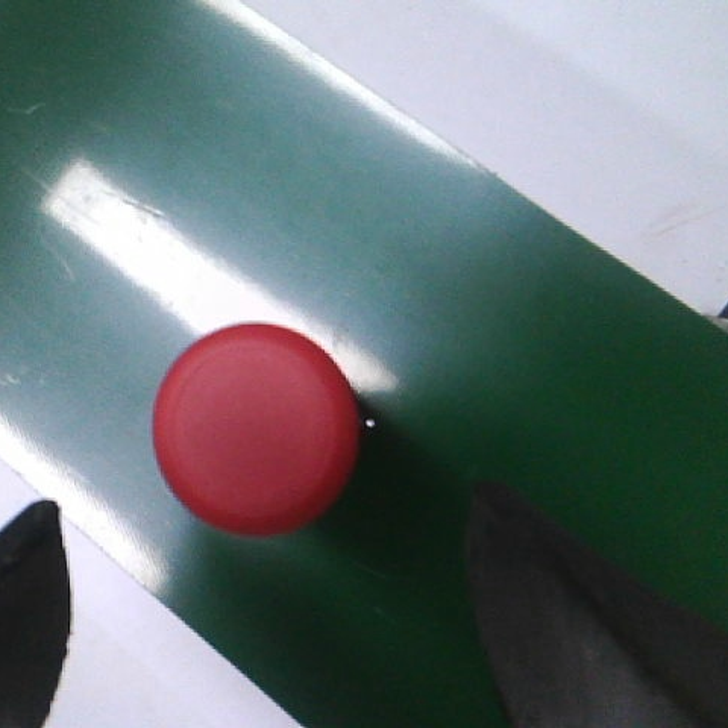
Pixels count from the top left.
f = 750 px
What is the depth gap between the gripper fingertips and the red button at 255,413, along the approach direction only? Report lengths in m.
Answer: 0.02
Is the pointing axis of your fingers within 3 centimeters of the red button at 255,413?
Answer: Yes.
